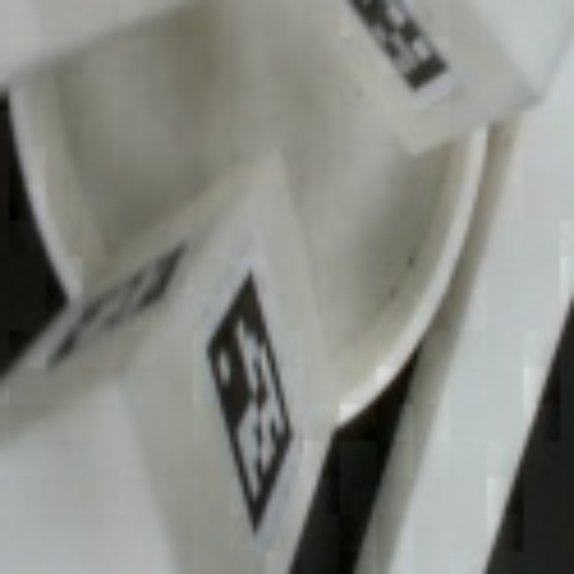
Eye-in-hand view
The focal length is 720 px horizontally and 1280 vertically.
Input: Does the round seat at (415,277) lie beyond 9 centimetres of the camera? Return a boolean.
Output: true
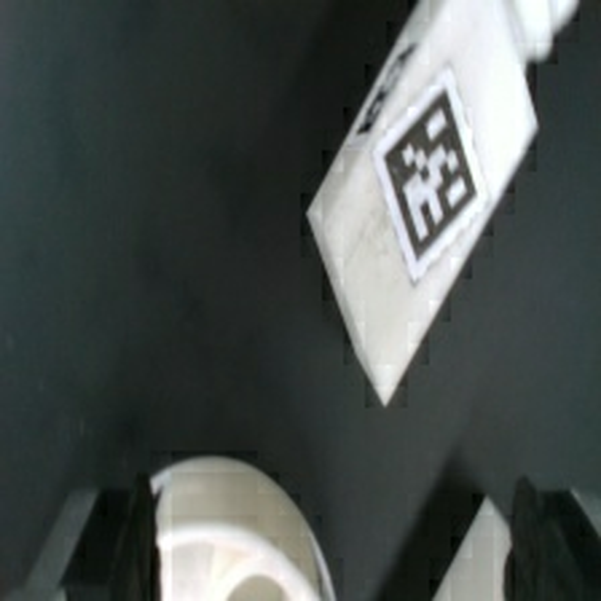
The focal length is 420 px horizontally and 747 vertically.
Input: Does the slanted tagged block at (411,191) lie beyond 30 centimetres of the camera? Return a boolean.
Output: false
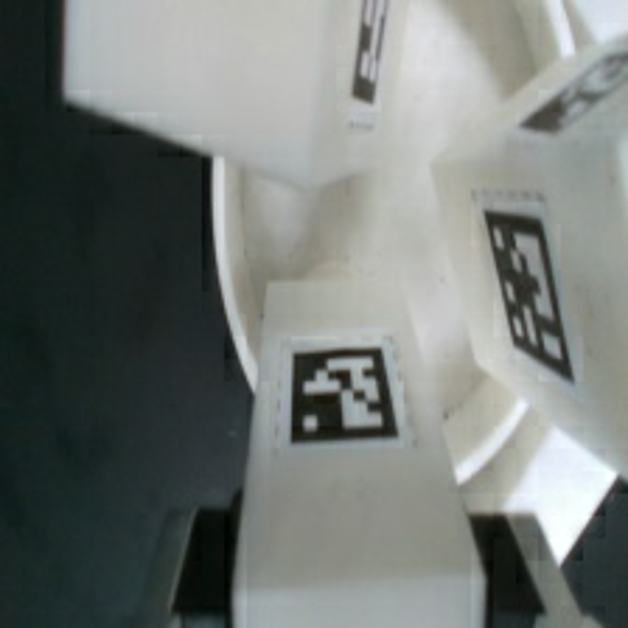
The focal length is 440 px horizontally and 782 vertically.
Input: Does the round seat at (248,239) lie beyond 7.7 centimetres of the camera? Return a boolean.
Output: true
